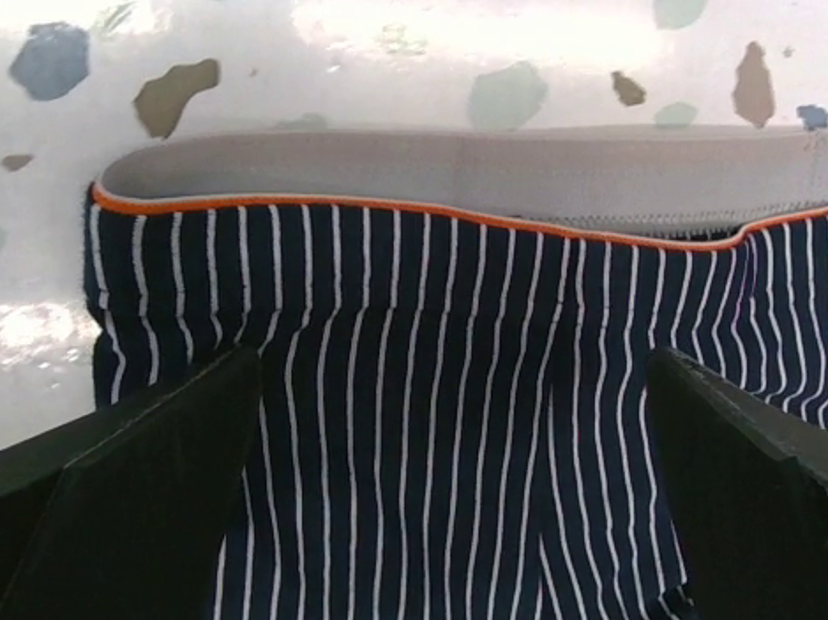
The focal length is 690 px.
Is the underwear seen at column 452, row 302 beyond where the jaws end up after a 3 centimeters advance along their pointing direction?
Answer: no
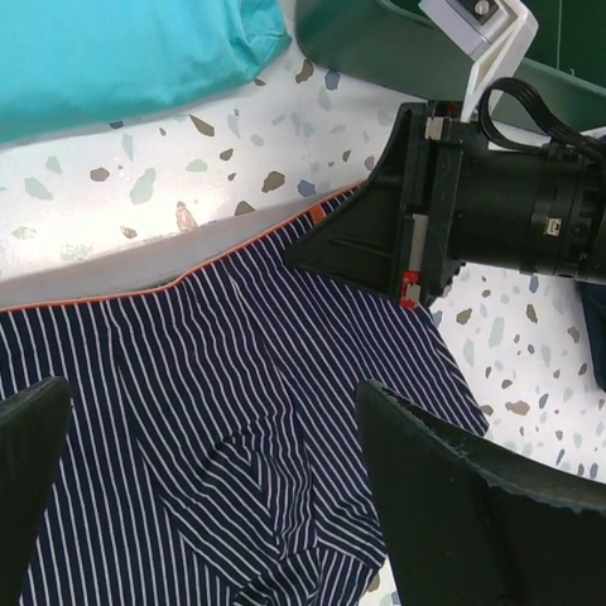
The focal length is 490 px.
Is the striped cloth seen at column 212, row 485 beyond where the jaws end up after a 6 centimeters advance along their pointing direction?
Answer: no
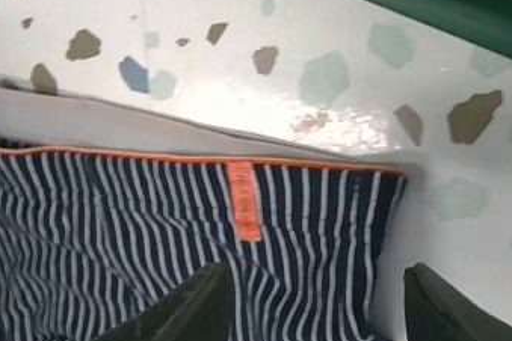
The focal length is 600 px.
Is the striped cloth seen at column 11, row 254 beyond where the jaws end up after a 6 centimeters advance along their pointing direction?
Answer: yes
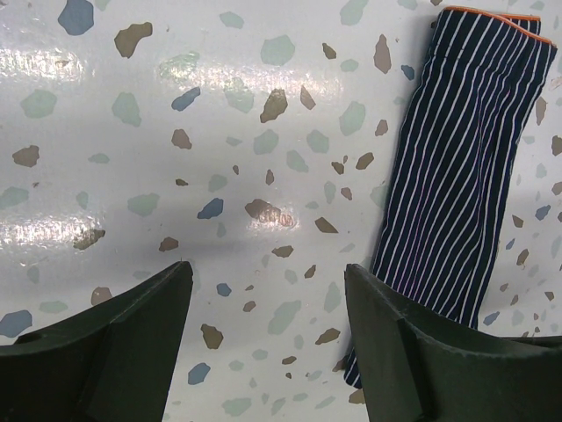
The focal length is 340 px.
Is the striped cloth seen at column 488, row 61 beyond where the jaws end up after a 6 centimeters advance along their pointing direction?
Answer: yes
